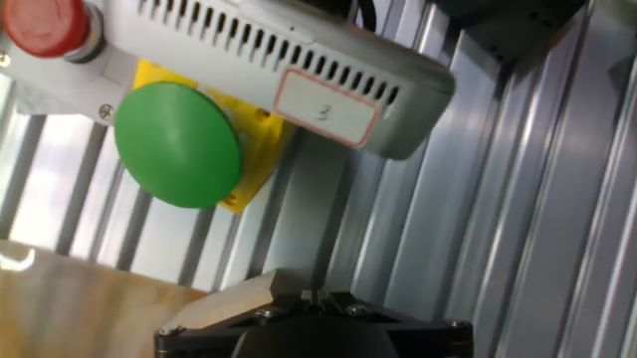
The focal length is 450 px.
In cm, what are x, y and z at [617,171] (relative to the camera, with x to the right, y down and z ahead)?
(19.2, -0.2, 29.3)

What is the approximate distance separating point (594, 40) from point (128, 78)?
0.29 meters

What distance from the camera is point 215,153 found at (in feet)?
0.63

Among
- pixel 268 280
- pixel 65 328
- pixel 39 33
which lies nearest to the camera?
pixel 39 33

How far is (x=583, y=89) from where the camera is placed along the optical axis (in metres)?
0.29

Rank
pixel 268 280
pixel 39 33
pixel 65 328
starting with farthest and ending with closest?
pixel 65 328 > pixel 268 280 > pixel 39 33

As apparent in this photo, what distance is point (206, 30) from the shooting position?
103 mm

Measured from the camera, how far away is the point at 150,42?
0.346 ft

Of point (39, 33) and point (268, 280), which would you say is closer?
point (39, 33)

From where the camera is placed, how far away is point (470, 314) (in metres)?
0.29

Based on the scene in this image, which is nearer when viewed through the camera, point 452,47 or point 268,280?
point 268,280

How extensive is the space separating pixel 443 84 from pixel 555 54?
0.23m

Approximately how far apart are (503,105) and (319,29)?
0.23 meters

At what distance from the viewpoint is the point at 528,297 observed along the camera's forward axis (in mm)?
289

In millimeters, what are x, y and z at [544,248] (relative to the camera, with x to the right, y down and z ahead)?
(143, 47, 290)

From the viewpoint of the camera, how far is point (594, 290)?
0.29 meters

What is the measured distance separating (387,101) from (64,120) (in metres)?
0.26

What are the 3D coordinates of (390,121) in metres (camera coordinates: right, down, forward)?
(0.016, -0.013, 0.106)

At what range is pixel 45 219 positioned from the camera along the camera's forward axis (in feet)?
0.94

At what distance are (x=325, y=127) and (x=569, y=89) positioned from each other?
0.819 ft

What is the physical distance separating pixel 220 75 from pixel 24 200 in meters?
0.24

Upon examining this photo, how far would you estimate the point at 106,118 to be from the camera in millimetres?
220

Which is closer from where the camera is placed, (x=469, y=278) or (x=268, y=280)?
(x=268, y=280)
